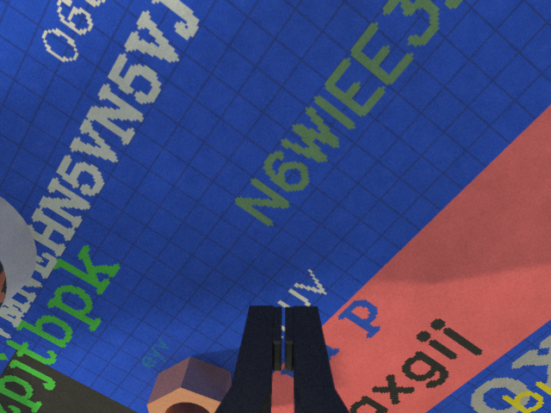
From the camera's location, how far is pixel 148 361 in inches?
5.79

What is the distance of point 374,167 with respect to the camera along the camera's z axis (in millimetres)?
113

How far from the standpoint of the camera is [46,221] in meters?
0.125

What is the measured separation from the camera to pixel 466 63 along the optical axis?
101 mm

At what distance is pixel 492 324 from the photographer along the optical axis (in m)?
0.133

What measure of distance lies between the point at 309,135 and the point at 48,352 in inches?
4.72

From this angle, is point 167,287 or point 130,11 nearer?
point 130,11

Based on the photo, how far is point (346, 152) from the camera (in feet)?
0.367

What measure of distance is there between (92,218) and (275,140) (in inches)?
2.35

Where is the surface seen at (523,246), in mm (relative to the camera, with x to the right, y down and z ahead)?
(72, 12, 121)

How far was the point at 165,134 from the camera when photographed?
11.2cm

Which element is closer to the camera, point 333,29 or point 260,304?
point 333,29

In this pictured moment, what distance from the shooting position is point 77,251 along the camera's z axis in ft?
0.424

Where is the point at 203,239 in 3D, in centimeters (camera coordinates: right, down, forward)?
(-2.2, 1.0, 12.5)

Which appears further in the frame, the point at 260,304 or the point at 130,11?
the point at 260,304

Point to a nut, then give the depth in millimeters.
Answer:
[189, 388], 134 millimeters

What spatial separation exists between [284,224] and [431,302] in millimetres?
53

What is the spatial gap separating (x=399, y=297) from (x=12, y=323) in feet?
0.427
